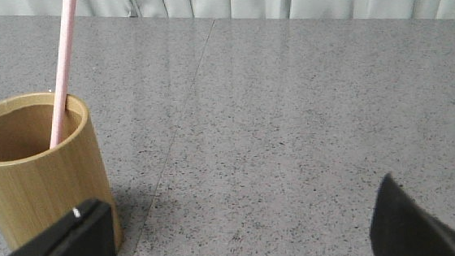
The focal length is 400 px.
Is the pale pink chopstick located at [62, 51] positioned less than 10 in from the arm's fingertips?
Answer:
Yes.
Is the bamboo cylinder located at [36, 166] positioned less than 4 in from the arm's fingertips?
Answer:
No.
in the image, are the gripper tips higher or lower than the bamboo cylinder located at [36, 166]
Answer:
Lower.
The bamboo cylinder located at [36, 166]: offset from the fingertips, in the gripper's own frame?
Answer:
4.8 in left, 1.7 in down, 4.6 in forward.
